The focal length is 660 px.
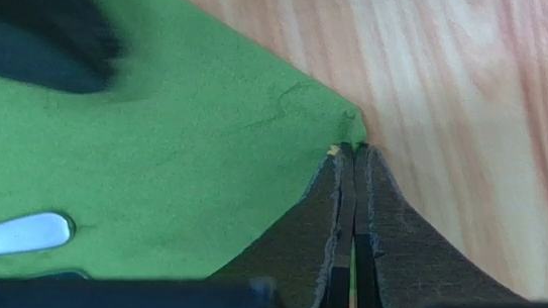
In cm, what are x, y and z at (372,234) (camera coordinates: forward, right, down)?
(9.5, 1.5, 1.2)

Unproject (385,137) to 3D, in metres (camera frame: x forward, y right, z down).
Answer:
(0.150, 0.026, -0.004)

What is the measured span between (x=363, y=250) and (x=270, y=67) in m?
0.075

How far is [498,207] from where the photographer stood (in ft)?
0.470

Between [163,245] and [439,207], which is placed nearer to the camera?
[439,207]

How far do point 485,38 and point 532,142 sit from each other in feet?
0.082

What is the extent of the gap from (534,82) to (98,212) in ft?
0.380

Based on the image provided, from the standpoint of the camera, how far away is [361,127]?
15.1 cm

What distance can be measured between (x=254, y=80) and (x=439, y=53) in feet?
0.147

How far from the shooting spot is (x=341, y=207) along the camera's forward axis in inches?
4.25

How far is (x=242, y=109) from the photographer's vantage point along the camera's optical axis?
0.530ft

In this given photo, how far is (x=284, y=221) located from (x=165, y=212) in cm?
7.8

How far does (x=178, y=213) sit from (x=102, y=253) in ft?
0.085

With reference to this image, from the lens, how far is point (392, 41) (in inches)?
5.75

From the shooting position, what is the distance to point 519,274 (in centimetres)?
14.4

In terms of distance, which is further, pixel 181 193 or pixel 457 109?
pixel 181 193

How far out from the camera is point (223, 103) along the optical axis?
0.163 meters

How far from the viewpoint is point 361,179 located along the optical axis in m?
0.123

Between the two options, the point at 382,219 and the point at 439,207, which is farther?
the point at 439,207

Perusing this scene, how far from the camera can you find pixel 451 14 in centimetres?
14.0

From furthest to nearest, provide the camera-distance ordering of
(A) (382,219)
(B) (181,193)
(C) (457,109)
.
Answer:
(B) (181,193)
(C) (457,109)
(A) (382,219)

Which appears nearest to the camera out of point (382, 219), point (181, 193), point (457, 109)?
point (382, 219)

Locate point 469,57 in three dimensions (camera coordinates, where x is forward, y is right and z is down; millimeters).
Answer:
(140, 44, -21)
